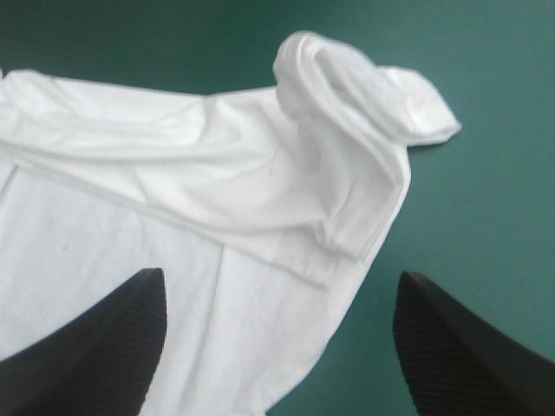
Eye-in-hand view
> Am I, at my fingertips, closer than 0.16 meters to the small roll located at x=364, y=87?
no
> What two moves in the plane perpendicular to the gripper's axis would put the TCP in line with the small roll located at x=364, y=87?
0.068 meters to the right, 0.027 meters up
